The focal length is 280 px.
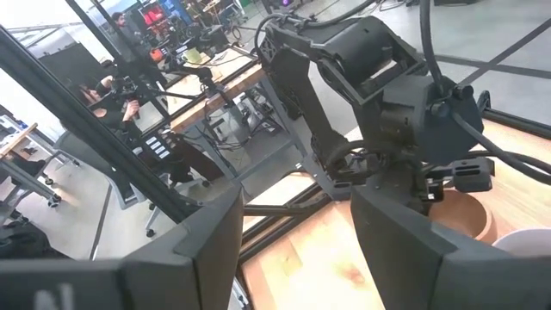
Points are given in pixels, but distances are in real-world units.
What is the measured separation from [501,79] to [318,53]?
7.800ft

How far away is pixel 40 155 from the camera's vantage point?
4.66 m

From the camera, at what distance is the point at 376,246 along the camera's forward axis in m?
0.09

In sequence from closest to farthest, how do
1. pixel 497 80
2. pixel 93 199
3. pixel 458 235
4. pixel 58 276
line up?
pixel 58 276, pixel 458 235, pixel 497 80, pixel 93 199

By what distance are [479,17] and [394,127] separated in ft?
11.12

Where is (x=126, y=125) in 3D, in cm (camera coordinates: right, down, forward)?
(-105.0, -20.3, 197.3)

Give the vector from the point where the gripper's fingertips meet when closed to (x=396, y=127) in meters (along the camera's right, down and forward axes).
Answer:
(0.105, -0.045, 0.161)

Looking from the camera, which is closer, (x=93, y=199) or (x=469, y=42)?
(x=469, y=42)

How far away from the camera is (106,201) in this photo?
3.62 metres

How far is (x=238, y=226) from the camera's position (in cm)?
9.5

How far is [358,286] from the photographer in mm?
554

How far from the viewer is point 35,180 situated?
14.185ft

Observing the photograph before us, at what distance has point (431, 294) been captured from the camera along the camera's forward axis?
0.06 meters

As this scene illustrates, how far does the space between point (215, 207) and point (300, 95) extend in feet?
1.55

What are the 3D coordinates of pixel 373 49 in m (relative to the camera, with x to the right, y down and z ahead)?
(0.102, -0.110, 0.295)

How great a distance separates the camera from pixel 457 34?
2.73m

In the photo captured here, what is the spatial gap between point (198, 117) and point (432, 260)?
1966 mm

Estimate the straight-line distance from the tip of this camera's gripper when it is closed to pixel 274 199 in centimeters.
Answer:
75.2

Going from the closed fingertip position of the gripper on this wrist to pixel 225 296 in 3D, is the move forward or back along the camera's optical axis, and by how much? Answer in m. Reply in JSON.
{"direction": "back", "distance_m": 0.028}

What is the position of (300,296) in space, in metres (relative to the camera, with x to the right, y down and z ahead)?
(0.050, 0.303, 0.596)

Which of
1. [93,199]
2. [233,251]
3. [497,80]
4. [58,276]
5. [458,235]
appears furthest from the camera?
[93,199]

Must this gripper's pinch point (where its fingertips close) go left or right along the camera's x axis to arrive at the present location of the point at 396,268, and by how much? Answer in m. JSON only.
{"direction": "right", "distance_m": 0.022}

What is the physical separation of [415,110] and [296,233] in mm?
541

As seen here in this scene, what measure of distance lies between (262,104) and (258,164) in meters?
0.80

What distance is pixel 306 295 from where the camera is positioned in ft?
1.94

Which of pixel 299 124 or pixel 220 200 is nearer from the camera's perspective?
pixel 220 200

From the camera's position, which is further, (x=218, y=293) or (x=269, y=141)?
(x=269, y=141)
